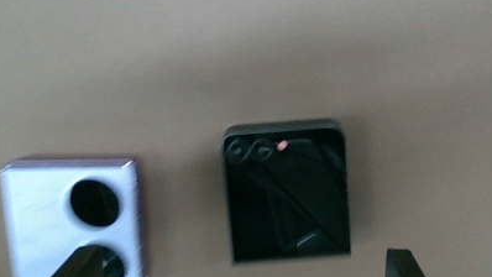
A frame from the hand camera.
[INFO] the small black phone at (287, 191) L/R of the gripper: right
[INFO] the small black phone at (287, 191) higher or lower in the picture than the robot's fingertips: higher
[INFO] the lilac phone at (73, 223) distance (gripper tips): 16 centimeters
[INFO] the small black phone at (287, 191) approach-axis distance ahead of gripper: 10 centimeters
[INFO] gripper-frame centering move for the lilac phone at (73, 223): left 11 centimeters and down 3 centimeters
